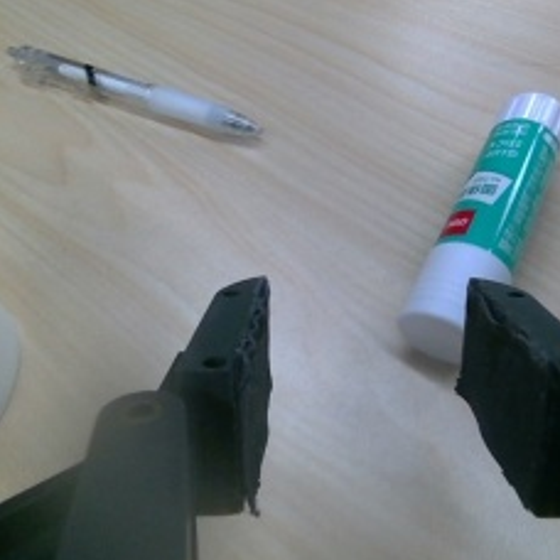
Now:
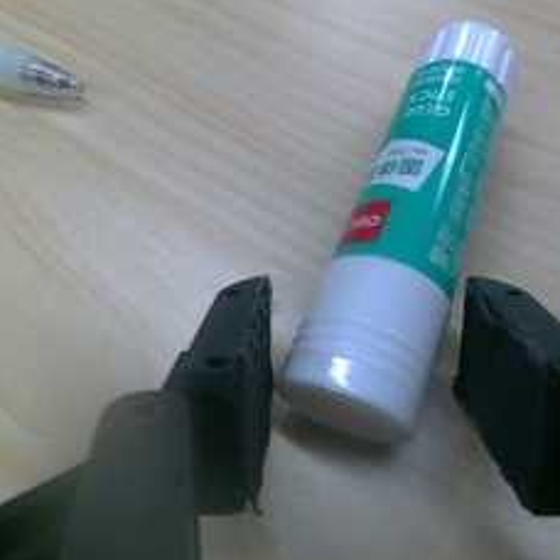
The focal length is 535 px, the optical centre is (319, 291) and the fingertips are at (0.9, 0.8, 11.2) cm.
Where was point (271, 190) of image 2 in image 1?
[390, 203]
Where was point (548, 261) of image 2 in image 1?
out of view
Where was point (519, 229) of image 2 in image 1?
out of view
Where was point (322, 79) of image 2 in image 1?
[428, 128]
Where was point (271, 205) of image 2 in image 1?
[390, 213]
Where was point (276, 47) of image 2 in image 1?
[394, 105]
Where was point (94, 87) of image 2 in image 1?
[268, 130]
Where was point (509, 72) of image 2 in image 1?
out of view
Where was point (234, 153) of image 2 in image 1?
[364, 178]
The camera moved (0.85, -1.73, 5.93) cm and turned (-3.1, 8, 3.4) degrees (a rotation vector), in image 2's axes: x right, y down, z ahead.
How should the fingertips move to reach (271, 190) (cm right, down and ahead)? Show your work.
Match in image 1: (390, 203)
Lens distortion: small
With the camera's turn undone = (390, 203) rotated by (3.1, -8, -3.4) degrees = (309, 172)
Parallax in x = 309 − 271 = 38 px
Pixels from centre = 309 − 319 = -10 px
Depth = (focal length × move right − pixels from centre × move ahead) / parallax = (535 × 0.85 − (-10) × 5.93) / 38 = (454.75 − (-59.3)) / 38 = 514.05 / 38 = 13.5 cm
Right of the camera = (x − centre x) × depth / focal length = (271 − 319) × 13.5 / 535 = -1.2 cm
Down from the camera = (y − centre y) × depth / focal length = (190 − 291) × 13.5 / 535 = -2.5 cm
Offset = (right, down, depth) − fingertips = (-1.2, -2.5, 13.5) − (0.9, 0.8, 11.2) = (-2.1, -3.3, 2.3) cm
Would the fingertips close on that exact spot? no
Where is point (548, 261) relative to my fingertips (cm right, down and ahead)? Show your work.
Match in image 1: out of view, so can't triangulate
Estimated depth ≈ 12.2 cm
Right of the camera = (x − centre x) × depth / focal length = (548 − 319) × 12.2 / 535 = 5.2 cm
Down from the camera = (y − centre y) × depth / focal length = (261 − 291) × 12.2 / 535 = -0.7 cm
Offset = (right, down, depth) − fingertips = (5.2, -0.7, 12.2) − (0.9, 0.8, 11.2) = (4.3, -1.5, 1.0) cm
Would the fingertips close on that exact spot? maybe
